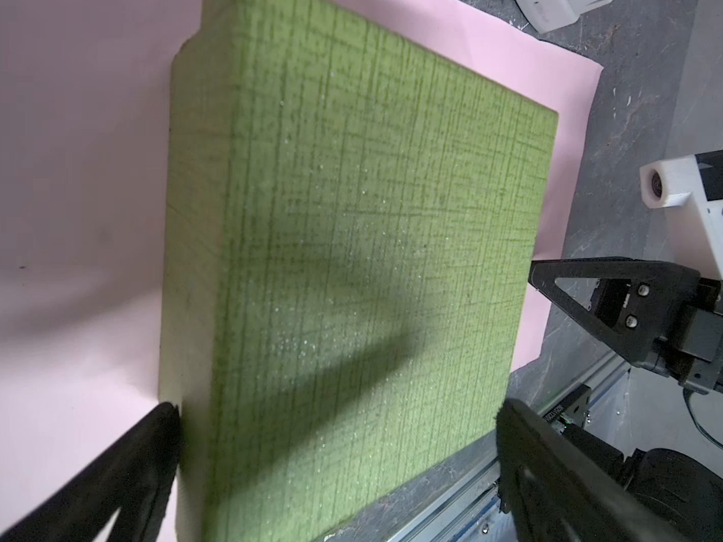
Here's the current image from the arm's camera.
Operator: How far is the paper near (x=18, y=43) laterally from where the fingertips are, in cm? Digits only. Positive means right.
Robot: -9.2
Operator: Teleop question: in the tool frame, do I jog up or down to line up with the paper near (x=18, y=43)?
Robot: up
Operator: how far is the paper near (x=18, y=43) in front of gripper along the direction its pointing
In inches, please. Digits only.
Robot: 2.0
